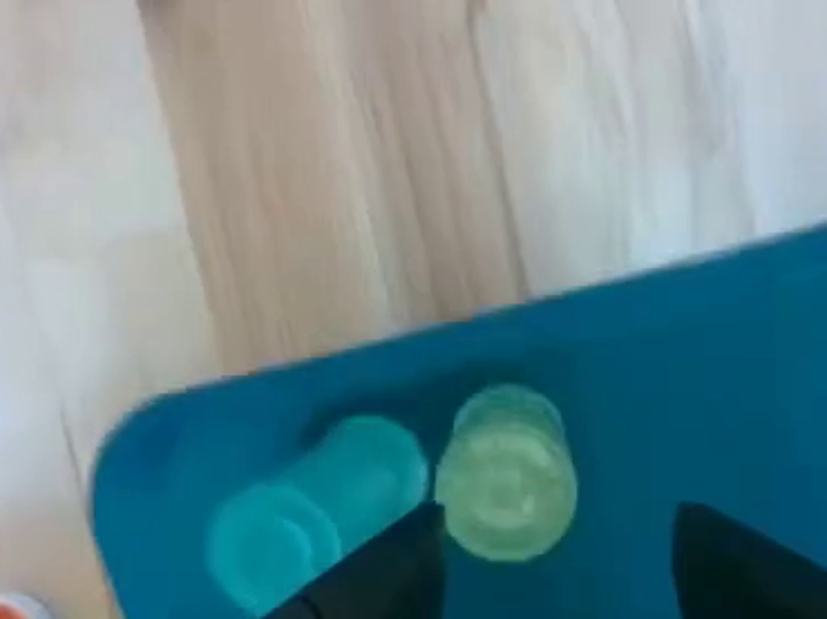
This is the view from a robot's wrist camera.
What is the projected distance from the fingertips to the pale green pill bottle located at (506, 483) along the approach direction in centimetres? That'd be 0.6 centimetres.
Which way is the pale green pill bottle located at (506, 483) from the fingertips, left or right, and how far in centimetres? From here, 0.9 centimetres left.
